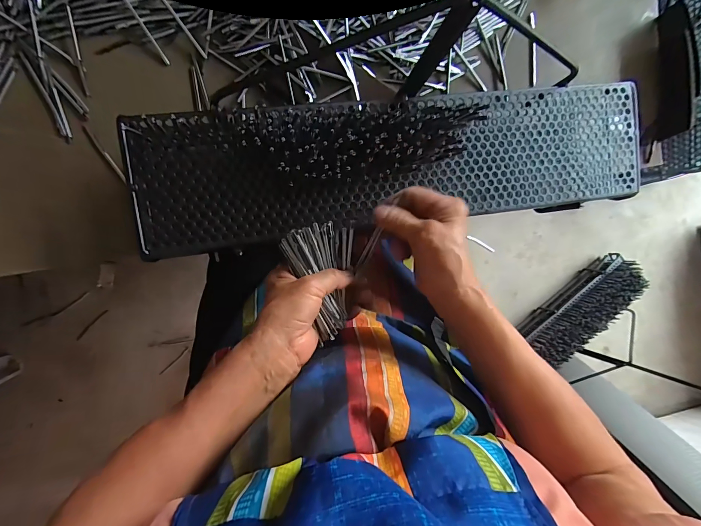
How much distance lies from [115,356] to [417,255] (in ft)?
2.984

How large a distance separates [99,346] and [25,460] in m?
0.397

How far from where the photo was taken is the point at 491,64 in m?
0.503

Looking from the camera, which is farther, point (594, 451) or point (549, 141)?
point (549, 141)

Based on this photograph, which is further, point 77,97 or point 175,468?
point 77,97

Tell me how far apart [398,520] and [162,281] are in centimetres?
90.7

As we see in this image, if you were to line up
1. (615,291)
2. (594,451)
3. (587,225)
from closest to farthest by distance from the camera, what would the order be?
(594,451) → (615,291) → (587,225)

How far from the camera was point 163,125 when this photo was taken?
342 mm

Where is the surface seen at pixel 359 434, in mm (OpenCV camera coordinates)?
(7, 134, 261)

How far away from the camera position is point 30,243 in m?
0.420

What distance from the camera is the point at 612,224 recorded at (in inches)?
45.23

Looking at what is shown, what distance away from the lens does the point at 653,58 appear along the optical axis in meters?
0.536

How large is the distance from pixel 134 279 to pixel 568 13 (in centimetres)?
106.7

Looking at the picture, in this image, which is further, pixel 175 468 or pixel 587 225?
pixel 587 225

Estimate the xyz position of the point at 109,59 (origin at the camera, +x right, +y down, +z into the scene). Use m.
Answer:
(-0.301, -0.254, 0.420)

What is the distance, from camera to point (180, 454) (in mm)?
256

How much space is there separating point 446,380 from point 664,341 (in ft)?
4.379

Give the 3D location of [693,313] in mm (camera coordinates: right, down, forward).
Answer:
(1234, 182, 1207)

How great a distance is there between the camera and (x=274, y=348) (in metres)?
0.285

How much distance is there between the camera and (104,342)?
87.2 centimetres

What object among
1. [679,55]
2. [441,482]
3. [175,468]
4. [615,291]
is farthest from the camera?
[615,291]

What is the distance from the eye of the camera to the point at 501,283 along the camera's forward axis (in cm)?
108.1

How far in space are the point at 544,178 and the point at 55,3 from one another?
2.067 ft
